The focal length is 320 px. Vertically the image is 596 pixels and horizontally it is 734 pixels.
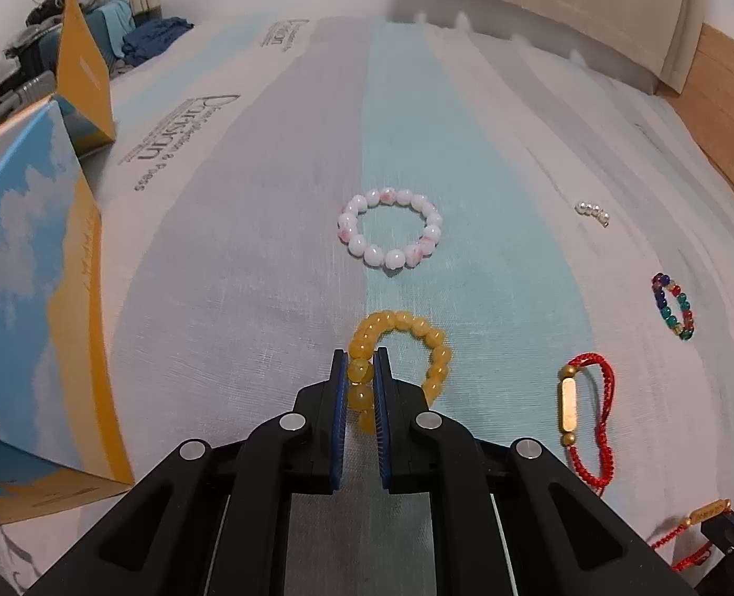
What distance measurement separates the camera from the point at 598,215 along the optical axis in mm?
250

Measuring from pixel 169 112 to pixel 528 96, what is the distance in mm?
628

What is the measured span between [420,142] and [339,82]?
0.227 meters

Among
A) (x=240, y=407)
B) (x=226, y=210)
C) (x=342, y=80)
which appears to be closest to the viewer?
(x=240, y=407)

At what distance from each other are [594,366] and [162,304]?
26.1cm

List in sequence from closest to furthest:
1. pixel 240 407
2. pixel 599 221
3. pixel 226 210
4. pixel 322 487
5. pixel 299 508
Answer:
pixel 322 487
pixel 299 508
pixel 240 407
pixel 226 210
pixel 599 221

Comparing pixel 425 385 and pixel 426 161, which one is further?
pixel 426 161

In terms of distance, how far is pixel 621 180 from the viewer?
1.053ft

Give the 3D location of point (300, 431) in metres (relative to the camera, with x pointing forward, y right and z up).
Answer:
(0.074, -0.016, -0.033)

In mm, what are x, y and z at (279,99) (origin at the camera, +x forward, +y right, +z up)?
(357, -115, 261)

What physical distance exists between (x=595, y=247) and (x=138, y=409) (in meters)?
0.339

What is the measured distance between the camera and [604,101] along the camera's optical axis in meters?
0.590

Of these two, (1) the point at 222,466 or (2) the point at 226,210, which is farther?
(2) the point at 226,210

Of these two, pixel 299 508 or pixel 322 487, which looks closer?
pixel 322 487

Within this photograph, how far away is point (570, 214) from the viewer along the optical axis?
9.67 inches

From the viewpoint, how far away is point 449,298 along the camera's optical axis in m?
0.181

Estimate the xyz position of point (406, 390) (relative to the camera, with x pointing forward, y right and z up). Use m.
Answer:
(0.097, 0.012, -0.029)

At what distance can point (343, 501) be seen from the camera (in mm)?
118

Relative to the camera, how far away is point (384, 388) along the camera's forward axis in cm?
9.8

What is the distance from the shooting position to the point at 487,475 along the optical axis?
65 millimetres

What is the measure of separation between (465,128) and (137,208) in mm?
354

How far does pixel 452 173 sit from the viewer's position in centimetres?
26.2

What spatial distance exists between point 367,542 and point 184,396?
10.8cm
